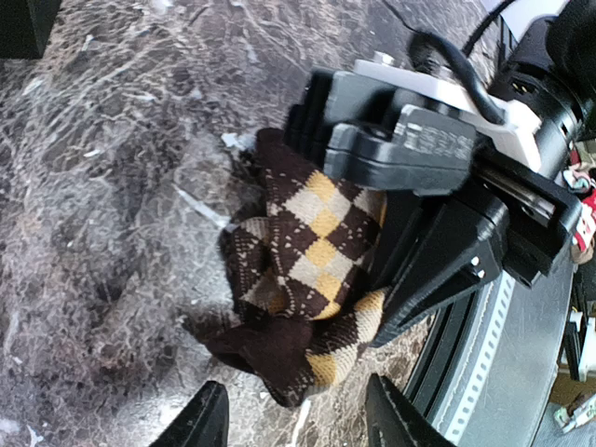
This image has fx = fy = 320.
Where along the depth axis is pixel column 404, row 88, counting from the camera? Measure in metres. 0.07 metres
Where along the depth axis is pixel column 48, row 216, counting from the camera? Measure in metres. 0.09 metres
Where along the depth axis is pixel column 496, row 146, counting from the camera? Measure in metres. 0.10 metres
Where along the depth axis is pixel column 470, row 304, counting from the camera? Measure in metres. 0.23 metres
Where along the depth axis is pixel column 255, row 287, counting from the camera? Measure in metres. 0.13 metres
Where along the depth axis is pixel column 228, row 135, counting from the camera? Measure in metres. 0.13 metres
